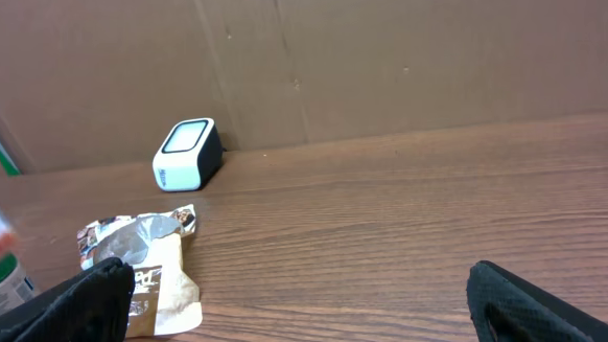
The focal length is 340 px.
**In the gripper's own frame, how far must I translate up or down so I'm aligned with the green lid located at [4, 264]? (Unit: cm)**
down: 18.1 cm

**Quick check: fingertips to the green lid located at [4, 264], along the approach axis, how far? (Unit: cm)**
roughly 19.7 cm

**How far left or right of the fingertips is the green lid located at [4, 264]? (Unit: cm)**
left: 31.8 cm

